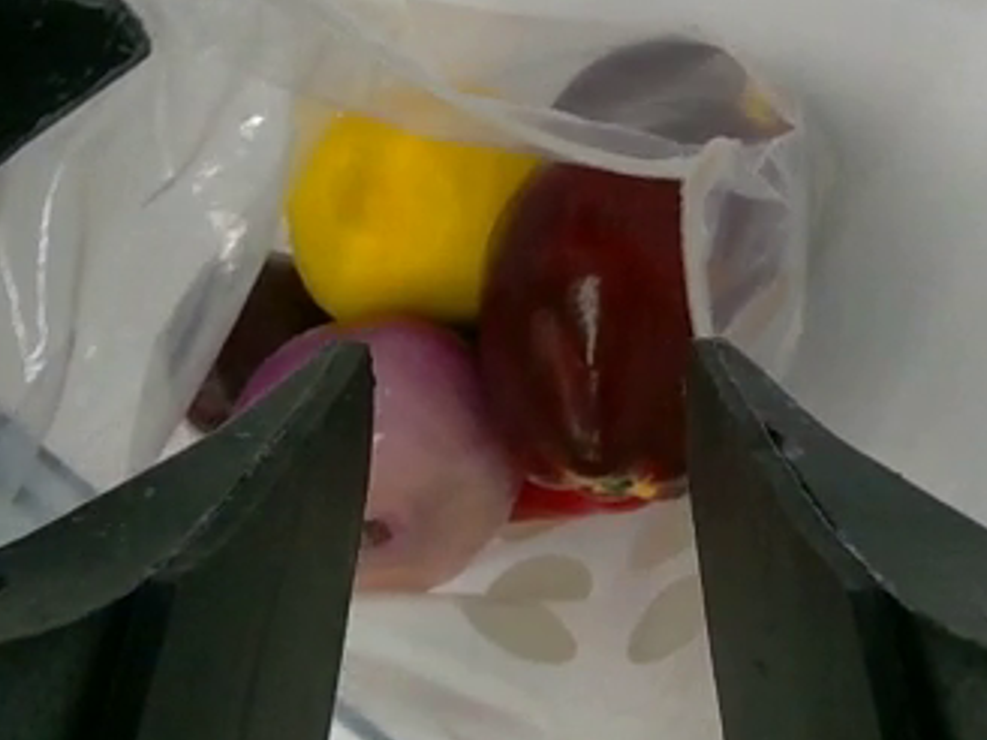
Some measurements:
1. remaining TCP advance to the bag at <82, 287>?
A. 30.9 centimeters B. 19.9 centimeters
B
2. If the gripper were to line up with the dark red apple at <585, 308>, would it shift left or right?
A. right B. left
A
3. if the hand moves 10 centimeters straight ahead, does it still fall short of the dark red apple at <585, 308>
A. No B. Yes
A
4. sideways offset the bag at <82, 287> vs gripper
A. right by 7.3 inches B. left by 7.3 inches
B
